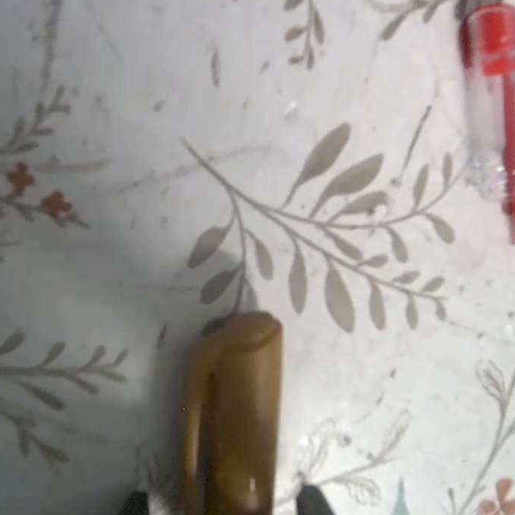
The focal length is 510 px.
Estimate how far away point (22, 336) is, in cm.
8.4
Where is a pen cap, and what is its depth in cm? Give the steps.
Location: (503, 146)
Edge pixels: (494, 4), (504, 201)
Apparent size = sqrt((504 - 494)**2 + (201 - 4)**2) = 197 px
Real size ~ 3.8 cm
Depth = focal length * real size / apparent size = 510 * 3.8 / 197 = 9.8 cm
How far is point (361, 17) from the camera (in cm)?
9.3
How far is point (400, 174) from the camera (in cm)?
10.2
